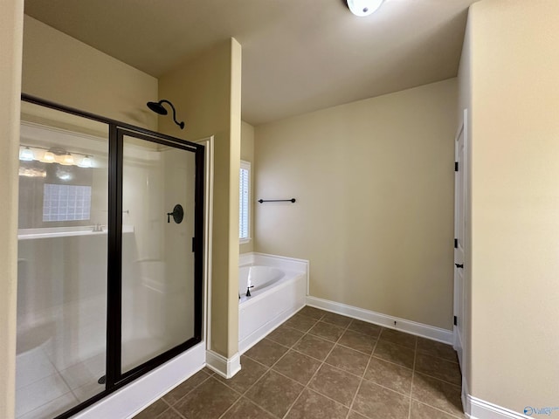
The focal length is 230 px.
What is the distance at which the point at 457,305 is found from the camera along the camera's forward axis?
2045mm

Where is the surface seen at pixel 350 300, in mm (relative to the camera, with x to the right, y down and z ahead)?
(856, 1097, 2721)

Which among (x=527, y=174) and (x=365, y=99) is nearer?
(x=527, y=174)

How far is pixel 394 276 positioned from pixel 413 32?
2.19 m

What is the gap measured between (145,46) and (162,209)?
136cm

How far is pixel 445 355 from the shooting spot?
6.57ft

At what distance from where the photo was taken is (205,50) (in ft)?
6.22

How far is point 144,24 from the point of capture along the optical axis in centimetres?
164

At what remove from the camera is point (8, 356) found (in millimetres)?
508

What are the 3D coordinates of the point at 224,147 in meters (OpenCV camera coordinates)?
(-0.43, -0.50, 1.79)

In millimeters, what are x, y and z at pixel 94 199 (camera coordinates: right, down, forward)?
(-1438, -78, 1762)

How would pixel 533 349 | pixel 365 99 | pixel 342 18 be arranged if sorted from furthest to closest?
pixel 365 99 > pixel 342 18 > pixel 533 349

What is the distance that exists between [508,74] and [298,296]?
8.84 feet

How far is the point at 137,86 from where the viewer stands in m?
2.22

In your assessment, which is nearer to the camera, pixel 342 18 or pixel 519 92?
pixel 519 92

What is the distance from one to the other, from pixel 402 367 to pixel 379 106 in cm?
255

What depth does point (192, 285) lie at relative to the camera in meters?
1.95

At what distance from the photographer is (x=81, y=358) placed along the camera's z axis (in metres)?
1.60

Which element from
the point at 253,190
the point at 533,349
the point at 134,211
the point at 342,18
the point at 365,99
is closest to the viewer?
the point at 533,349

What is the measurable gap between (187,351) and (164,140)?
1.65 metres

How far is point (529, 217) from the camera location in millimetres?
1288

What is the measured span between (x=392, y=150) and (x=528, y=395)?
82.0 inches

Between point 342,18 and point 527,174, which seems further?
point 342,18
